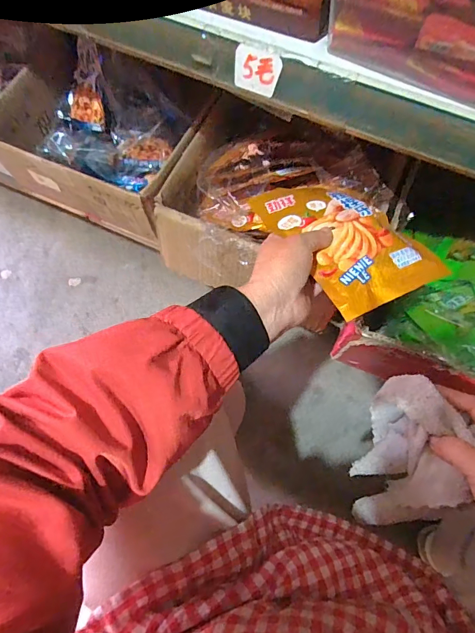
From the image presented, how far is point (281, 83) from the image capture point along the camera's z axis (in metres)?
0.347

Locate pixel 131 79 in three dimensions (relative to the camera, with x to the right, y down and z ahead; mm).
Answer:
(-160, -358, 584)

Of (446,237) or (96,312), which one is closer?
(446,237)

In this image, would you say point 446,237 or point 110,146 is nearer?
point 446,237

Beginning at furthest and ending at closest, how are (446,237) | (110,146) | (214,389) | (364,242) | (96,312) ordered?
(96,312)
(110,146)
(446,237)
(364,242)
(214,389)

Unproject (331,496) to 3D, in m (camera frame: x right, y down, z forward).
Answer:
(0.167, 0.321, 0.689)

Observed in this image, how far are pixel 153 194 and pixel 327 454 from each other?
533 mm

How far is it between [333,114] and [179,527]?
379 mm

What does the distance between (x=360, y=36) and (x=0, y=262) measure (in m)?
0.795

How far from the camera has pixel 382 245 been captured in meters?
0.353

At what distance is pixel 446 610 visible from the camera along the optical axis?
33.6 centimetres

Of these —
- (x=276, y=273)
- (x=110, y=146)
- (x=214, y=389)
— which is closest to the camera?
(x=214, y=389)

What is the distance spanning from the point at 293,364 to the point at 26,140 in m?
0.585

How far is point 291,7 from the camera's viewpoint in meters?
0.334

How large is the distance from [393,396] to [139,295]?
0.590 metres

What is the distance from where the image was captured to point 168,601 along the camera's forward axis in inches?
12.24

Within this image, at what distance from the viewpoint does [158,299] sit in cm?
80.3

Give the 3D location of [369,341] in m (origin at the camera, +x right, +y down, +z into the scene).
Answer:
(0.148, 0.028, 0.434)

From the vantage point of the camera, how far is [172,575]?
0.309 metres

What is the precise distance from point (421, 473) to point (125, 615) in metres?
0.258

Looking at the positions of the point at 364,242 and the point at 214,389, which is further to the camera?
the point at 364,242

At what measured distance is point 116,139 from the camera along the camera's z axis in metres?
0.606

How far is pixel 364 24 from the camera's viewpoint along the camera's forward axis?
324 mm
